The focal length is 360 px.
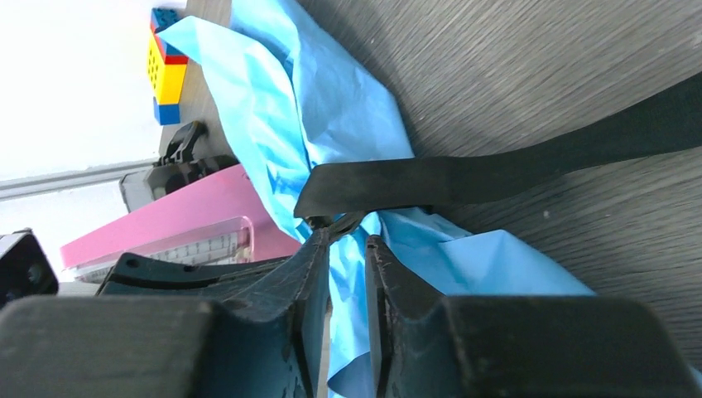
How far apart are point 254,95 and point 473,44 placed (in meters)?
0.126

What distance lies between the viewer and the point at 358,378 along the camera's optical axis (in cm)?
17.1

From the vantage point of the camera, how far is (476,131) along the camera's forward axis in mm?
198

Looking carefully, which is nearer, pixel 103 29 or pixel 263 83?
pixel 263 83

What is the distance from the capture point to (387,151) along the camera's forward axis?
216 mm

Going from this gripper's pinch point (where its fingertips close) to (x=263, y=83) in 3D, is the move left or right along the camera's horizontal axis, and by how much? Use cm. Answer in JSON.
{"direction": "left", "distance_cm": 5.0}

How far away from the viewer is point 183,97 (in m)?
0.572

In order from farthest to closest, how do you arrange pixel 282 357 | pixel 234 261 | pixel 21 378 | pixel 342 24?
pixel 234 261 > pixel 342 24 > pixel 282 357 > pixel 21 378

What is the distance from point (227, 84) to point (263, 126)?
48 mm

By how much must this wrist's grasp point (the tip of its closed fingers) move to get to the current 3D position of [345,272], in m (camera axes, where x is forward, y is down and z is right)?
(0.057, 0.025, -0.001)

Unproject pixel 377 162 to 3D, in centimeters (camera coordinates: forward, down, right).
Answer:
(18.0, -1.9, 1.2)

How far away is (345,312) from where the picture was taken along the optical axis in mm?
198

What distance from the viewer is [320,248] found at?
126 millimetres

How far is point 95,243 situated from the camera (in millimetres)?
273

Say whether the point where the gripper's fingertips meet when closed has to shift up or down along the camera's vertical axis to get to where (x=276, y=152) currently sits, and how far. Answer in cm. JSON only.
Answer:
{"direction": "up", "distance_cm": 4.6}

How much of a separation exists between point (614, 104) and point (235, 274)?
0.698ft

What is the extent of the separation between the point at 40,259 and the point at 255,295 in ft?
0.613

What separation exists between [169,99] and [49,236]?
42.6 cm

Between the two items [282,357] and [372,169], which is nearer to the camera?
[282,357]

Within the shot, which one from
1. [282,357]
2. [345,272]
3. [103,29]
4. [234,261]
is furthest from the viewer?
[103,29]

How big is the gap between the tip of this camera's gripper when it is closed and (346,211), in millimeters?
35

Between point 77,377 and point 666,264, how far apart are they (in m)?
0.193

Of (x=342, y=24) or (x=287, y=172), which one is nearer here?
(x=287, y=172)

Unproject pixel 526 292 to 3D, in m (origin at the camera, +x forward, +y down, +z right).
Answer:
(0.151, 0.039, 0.074)

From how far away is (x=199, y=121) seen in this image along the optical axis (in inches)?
21.27

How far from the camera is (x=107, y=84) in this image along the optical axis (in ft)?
1.919

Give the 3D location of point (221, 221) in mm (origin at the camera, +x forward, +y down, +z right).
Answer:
(306, 18, -113)
